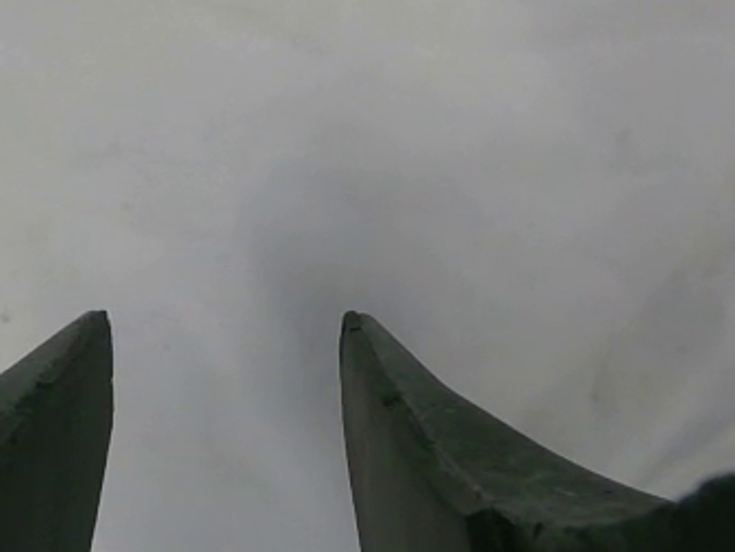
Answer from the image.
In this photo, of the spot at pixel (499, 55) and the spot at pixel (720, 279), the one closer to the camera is the spot at pixel (499, 55).
